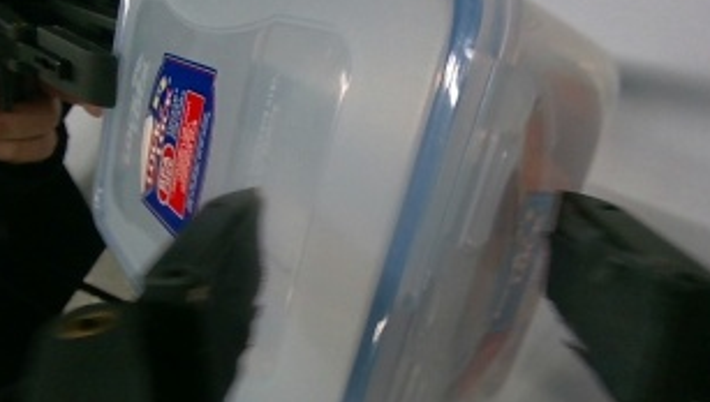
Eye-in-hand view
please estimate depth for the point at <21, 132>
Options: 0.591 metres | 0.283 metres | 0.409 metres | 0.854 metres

0.283 metres

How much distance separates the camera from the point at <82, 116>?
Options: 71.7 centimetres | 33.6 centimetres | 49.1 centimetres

49.1 centimetres

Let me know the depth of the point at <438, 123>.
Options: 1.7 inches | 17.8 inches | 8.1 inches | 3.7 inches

3.7 inches

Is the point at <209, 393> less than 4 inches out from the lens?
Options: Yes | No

Yes

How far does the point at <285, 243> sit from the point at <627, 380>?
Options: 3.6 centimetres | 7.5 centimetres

7.5 centimetres

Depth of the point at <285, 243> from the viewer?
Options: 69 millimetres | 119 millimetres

119 millimetres

